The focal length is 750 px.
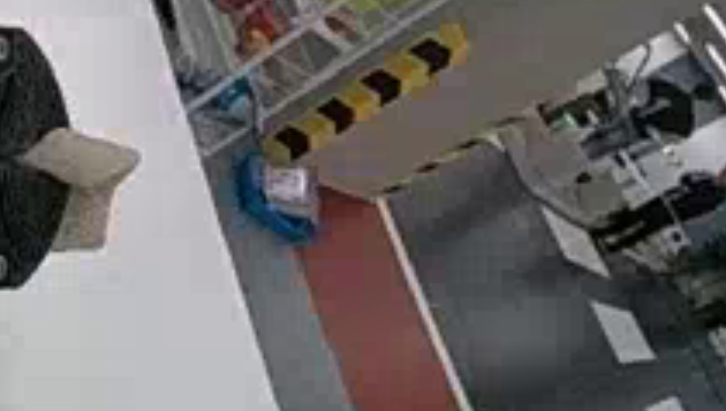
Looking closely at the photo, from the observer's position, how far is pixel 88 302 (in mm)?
448

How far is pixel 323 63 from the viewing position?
2.408 metres

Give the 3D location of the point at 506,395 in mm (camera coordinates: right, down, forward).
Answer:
(658, 875, 3585)

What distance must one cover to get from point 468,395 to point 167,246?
281.3 centimetres

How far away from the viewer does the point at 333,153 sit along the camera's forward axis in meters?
2.751

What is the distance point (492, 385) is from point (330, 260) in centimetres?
124.4

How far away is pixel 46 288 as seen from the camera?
42.6 cm

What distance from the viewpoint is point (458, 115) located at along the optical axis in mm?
2819

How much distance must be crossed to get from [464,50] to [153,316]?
2026 millimetres

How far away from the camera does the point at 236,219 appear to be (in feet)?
7.384

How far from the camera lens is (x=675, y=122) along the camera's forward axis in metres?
7.640

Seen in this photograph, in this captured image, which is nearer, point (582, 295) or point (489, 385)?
point (489, 385)

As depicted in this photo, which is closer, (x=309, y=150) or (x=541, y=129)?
(x=309, y=150)

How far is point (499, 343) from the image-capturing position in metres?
3.917

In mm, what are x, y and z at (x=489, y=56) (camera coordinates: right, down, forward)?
(418, -500, 2506)

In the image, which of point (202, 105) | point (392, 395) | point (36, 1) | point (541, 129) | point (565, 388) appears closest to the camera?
point (36, 1)

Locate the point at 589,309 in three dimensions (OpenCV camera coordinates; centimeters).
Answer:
(185.7, 84.4, 636.3)

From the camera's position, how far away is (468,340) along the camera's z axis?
3523 millimetres

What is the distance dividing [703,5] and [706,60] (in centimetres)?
839.9

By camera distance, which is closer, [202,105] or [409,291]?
[202,105]

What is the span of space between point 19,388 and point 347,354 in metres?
2.122

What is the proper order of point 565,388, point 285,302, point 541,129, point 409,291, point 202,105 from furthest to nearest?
point 541,129 > point 565,388 > point 409,291 > point 285,302 > point 202,105

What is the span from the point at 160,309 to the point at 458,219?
12.909ft
